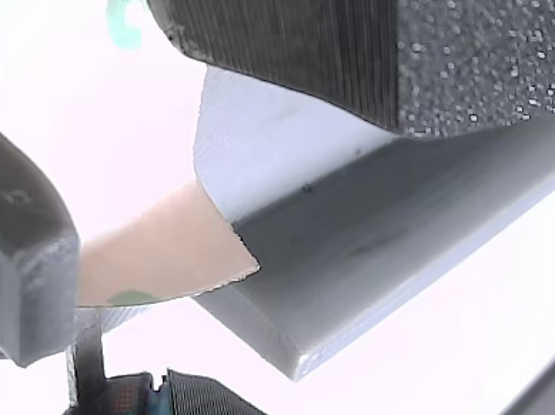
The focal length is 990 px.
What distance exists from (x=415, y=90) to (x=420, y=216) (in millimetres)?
74

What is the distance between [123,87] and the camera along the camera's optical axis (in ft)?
0.33

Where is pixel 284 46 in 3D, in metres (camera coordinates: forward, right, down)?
(0.077, 0.001, -0.013)

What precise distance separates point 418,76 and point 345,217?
0.07m

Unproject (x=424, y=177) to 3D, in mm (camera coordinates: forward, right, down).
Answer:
(156, 23, -5)

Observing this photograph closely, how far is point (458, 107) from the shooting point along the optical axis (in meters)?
0.08

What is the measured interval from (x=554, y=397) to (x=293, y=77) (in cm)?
87.2

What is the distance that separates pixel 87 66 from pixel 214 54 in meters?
0.02

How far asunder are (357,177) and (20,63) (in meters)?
0.07

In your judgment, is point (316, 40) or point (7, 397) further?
point (7, 397)

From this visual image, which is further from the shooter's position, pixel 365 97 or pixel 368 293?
pixel 368 293

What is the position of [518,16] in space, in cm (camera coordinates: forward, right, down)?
(7.0, 1.8, -1.4)

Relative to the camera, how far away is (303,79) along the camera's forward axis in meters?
0.08

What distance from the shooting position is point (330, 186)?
0.15 metres

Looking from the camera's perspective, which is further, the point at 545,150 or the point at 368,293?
the point at 545,150

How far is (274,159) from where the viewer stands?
5.30 inches

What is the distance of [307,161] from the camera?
0.467ft

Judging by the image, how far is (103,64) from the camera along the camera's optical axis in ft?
0.32

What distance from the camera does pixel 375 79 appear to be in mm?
76

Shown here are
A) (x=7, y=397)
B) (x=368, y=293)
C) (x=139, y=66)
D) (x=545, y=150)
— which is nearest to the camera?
(x=139, y=66)

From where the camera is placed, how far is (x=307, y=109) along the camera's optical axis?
134mm

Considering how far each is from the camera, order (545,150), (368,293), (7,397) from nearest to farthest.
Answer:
(368,293), (545,150), (7,397)

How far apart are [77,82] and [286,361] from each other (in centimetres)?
4.9
